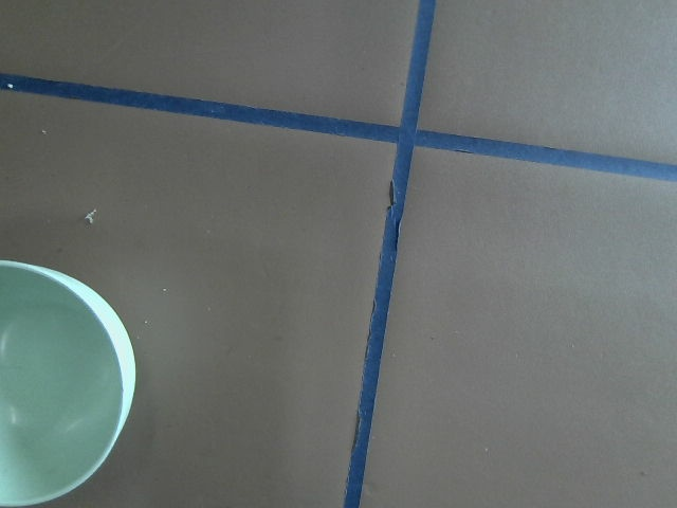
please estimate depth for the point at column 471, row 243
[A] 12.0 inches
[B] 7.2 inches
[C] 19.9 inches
A
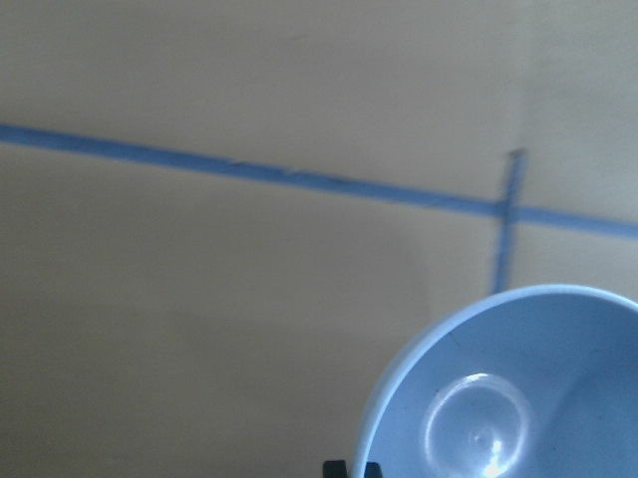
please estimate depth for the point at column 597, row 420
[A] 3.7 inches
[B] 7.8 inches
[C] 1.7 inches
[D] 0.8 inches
B
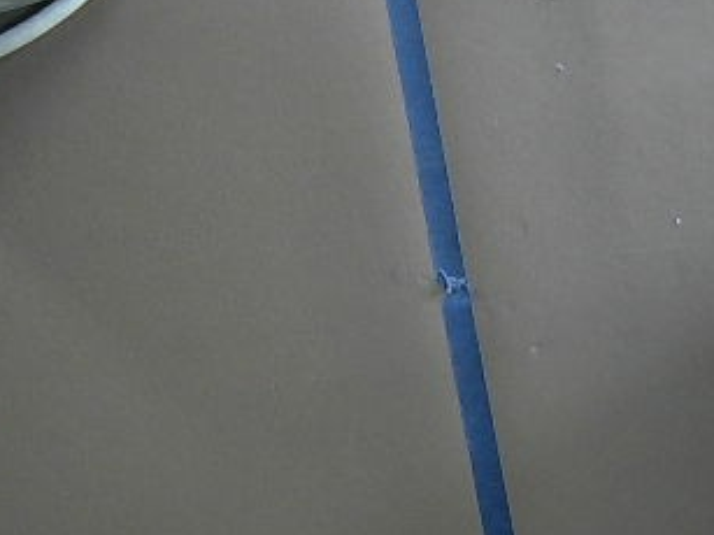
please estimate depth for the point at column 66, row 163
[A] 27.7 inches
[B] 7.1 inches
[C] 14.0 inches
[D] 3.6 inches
C
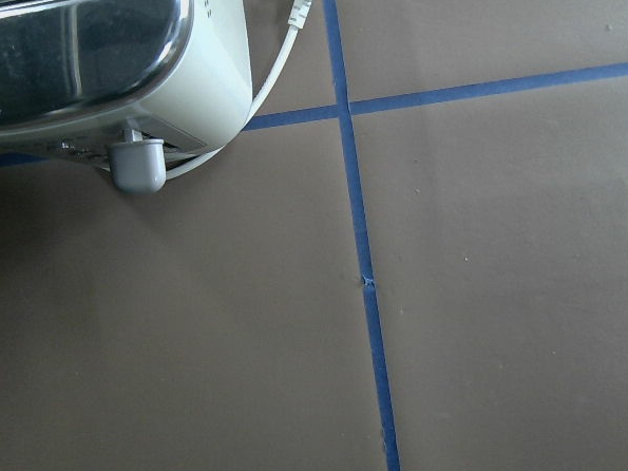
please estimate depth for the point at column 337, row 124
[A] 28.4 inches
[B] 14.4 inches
B
